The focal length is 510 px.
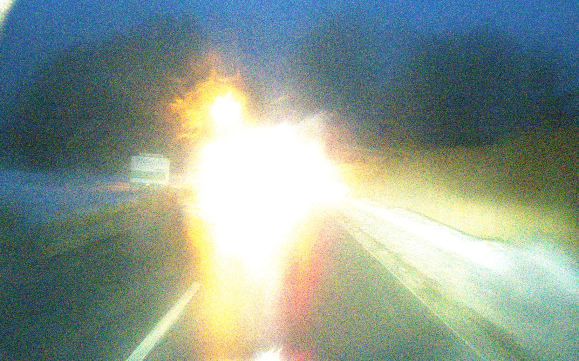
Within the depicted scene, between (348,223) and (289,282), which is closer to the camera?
(289,282)

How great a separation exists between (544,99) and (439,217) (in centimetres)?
4874

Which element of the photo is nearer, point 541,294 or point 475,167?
point 541,294

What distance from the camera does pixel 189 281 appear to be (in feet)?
24.4

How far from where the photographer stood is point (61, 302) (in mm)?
6282

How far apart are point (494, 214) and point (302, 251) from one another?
414cm

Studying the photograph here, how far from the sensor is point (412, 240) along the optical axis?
1135 cm

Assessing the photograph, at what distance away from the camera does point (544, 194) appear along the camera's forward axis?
8626 millimetres

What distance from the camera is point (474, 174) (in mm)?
11982

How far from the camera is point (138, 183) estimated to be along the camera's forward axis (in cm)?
3129

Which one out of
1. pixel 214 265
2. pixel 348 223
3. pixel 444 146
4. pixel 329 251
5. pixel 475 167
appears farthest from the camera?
pixel 348 223

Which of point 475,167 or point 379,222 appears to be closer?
point 475,167

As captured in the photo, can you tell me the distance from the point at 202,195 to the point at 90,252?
21.1m

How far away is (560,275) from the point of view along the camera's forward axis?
6756 millimetres

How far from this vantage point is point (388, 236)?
1217 centimetres

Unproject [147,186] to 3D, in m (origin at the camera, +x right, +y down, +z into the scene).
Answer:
(-8.62, 0.32, 31.28)

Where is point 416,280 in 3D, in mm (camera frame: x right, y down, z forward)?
(1804, 1354, 7288)

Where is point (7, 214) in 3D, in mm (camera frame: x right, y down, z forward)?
(-8070, 927, 14854)

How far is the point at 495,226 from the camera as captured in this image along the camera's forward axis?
35.0ft

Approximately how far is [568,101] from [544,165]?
52645mm

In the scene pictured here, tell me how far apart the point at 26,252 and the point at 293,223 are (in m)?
17.0

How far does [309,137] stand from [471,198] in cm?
5805

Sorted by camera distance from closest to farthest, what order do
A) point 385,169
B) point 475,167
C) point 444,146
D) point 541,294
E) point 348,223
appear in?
point 541,294
point 475,167
point 444,146
point 348,223
point 385,169
